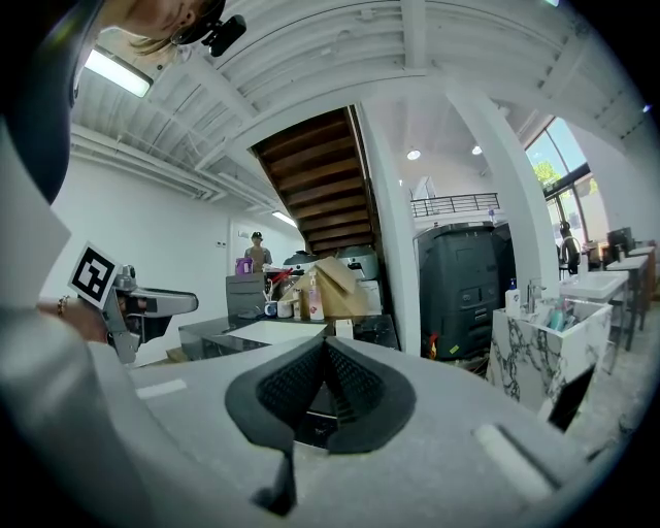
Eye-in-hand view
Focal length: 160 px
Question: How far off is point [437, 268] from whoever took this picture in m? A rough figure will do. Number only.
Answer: 0.9

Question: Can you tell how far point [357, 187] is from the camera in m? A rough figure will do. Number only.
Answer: 1.9

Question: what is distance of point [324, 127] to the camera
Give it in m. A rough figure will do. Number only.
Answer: 1.4

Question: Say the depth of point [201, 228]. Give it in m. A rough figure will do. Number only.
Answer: 2.2

